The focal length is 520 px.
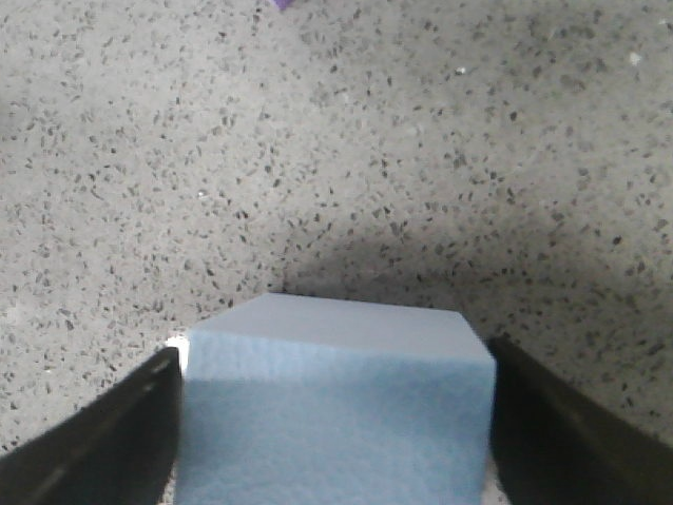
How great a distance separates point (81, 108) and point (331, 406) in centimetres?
13.3

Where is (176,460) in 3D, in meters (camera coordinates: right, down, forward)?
(-0.031, 0.040, 0.101)

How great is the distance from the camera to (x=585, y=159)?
0.491 feet

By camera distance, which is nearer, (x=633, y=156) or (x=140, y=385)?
(x=140, y=385)

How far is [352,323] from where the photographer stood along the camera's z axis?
0.124m

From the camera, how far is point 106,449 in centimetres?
8.0

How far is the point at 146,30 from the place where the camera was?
6.55 inches

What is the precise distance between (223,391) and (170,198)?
0.086 m

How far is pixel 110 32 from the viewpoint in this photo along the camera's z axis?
0.551 ft

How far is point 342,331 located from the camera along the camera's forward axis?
0.372ft

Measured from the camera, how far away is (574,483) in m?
0.080

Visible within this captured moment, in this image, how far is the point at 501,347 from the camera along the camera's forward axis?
0.111m

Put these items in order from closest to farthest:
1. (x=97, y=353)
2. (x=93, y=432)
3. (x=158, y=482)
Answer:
(x=93, y=432) → (x=158, y=482) → (x=97, y=353)

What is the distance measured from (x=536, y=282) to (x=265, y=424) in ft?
0.301

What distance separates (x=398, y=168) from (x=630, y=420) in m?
0.097

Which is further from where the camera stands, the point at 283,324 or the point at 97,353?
the point at 97,353

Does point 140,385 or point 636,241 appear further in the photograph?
point 636,241

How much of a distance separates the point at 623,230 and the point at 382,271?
0.069 metres

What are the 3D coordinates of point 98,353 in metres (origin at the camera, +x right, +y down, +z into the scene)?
(-0.078, 0.033, 0.171)

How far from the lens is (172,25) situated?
165mm

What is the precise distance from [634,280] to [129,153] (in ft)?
0.517

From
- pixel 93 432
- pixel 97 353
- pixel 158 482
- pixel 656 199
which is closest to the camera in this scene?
pixel 93 432

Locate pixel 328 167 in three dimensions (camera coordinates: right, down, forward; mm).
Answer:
(-2, -26, 159)
